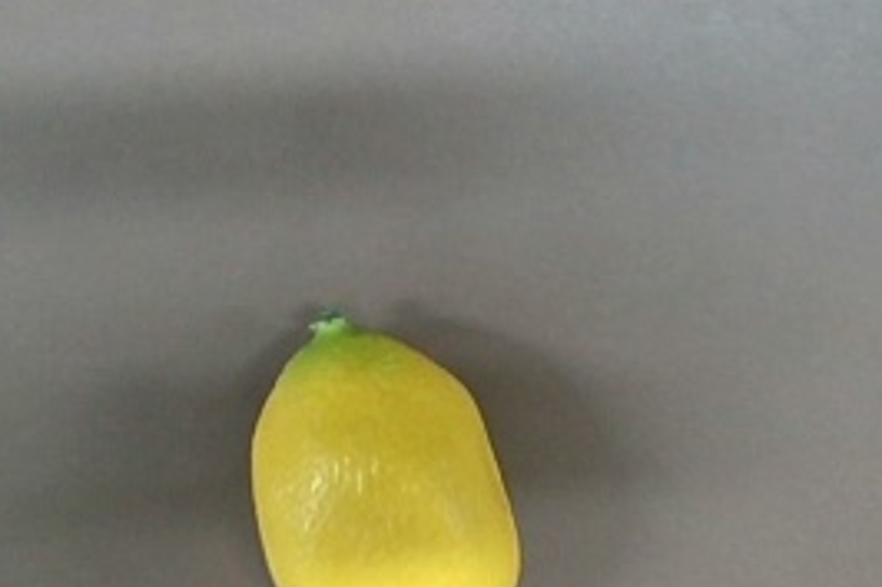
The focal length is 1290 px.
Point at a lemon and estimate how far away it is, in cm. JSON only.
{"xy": [386, 499], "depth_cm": 29.7}
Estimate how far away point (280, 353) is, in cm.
34.7
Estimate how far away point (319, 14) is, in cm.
33.4
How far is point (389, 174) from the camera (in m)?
0.340
